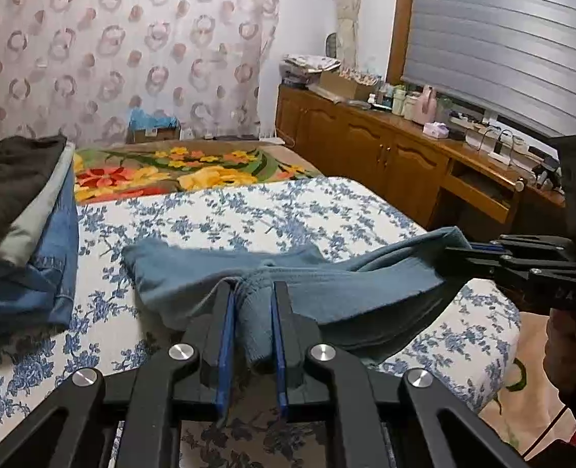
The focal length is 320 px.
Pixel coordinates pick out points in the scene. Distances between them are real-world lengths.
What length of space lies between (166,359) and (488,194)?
1467 mm

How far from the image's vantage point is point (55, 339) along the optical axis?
8.96 inches

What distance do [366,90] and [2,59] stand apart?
2368 millimetres

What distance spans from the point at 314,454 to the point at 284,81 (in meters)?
2.429

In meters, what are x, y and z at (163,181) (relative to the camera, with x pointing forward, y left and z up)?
(1.044, 0.436, 0.182)

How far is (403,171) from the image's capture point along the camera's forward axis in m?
1.535

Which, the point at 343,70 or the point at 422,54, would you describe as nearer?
the point at 422,54

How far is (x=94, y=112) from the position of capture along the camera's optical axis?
1.672 m

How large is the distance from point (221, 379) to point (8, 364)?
0.898ft

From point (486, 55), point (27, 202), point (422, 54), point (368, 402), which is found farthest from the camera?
point (422, 54)

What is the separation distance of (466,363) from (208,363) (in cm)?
33.2

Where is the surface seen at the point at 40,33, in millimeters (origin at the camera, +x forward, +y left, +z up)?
(1194, 1478, 1222)

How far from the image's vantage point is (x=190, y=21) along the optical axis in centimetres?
167.5

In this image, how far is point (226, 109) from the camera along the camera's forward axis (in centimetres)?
212.5

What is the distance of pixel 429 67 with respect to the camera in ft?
5.466

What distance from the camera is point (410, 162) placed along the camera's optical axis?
148.3 centimetres

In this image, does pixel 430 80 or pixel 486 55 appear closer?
pixel 486 55

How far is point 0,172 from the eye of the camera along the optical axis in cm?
23.9

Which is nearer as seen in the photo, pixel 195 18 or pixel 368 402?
pixel 368 402

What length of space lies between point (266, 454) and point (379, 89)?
209.4 centimetres

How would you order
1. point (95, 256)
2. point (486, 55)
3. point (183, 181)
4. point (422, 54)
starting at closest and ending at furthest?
1. point (95, 256)
2. point (183, 181)
3. point (486, 55)
4. point (422, 54)

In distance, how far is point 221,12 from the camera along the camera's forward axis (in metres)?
1.731

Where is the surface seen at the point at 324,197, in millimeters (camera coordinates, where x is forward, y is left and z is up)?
(571, -66, 65)
